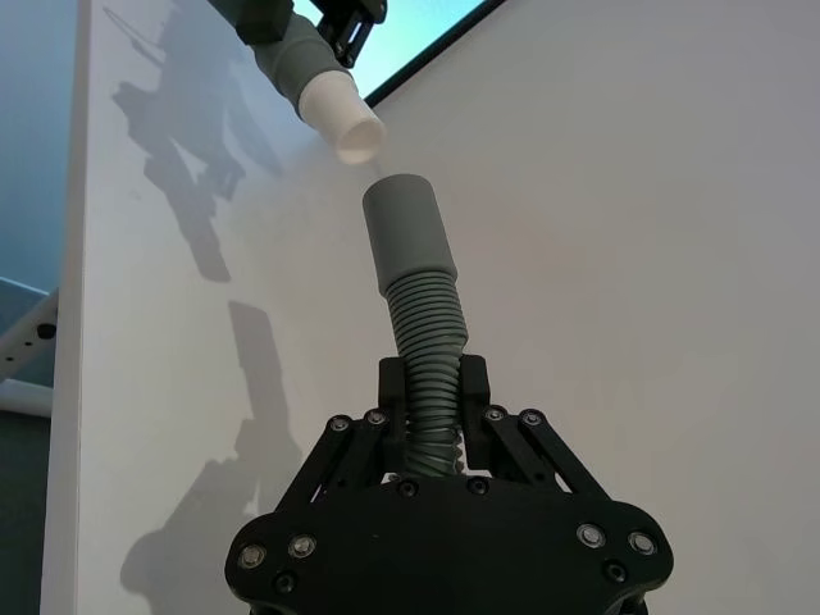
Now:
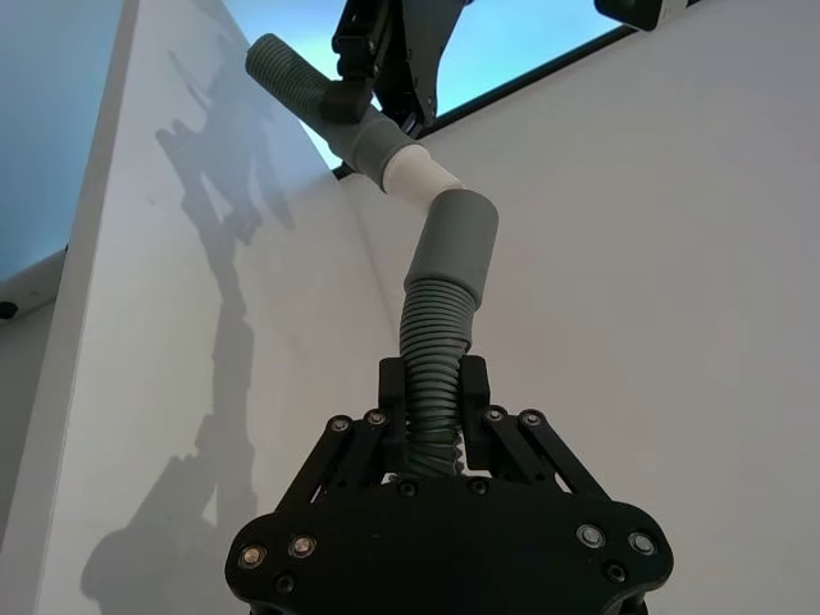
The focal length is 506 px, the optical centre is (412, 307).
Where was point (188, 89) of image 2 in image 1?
[136, 47]
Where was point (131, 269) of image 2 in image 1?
[111, 261]
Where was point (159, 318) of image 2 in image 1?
[151, 304]
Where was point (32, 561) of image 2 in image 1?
[68, 571]
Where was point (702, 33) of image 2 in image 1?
out of view
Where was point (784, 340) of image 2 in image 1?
out of view
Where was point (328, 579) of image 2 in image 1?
on the gripper
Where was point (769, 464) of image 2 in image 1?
out of view
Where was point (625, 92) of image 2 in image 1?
out of view
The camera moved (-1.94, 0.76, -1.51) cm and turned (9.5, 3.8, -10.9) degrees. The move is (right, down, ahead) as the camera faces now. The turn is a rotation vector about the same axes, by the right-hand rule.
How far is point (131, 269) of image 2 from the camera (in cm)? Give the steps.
Same point in image 1: (111, 261)
Lens distortion: small
With the camera's turn undone = (111, 261) rotated by (-9.5, -3.8, 10.9) degrees = (74, 283)
Shift in x = 74 − 131 = -57 px
Pixels from centre = 74 − 412 = -338 px
Depth = (focal length × move right − pixels from centre × move ahead) ÷ shift = (506 × (-1.94) − (-338) × (-1.51)) ÷ (-57) = (-981.64 − 510.38) ÷ (-57) = -1492.02 ÷ (-57) = 26.2 cm
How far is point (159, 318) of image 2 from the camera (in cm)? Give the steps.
Same point in image 1: (151, 304)
Lens distortion: small
With the camera's turn undone = (151, 304) rotated by (-9.5, -3.8, 10.9) degrees = (103, 334)
Shift in x = 103 − 159 = -56 px
Pixels from centre = 103 − 412 = -309 px
Depth = (focal length × move right − pixels from centre × move ahead) ÷ shift = (506 × (-1.94) − (-309) × (-1.51)) ÷ (-56) = (-981.64 − 466.59) ÷ (-56) = -1448.23 ÷ (-56) = 25.9 cm
